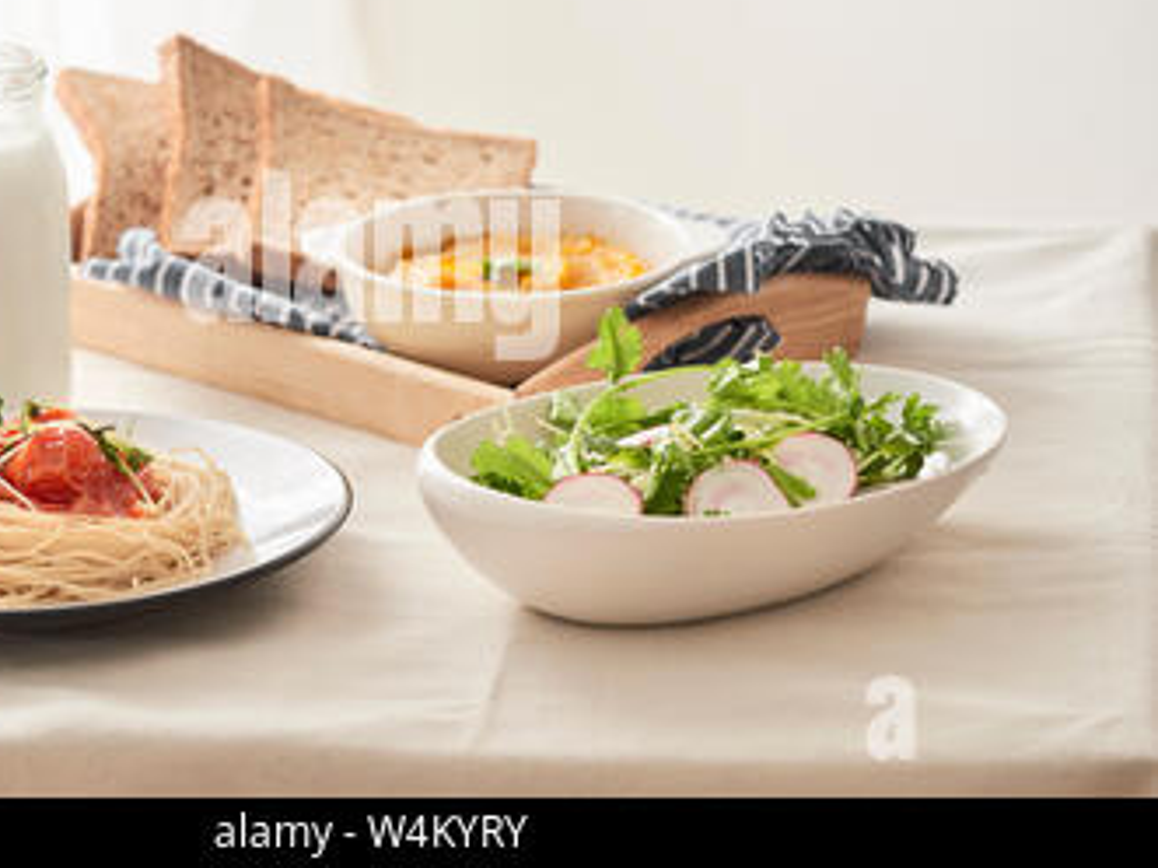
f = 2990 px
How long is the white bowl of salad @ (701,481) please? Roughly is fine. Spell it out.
twenty-two centimetres
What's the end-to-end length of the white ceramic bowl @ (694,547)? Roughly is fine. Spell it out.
twenty centimetres
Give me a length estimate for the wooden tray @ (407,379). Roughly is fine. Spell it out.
thirty-eight centimetres
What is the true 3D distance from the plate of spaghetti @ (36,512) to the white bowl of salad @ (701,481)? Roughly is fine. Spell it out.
twenty-six centimetres
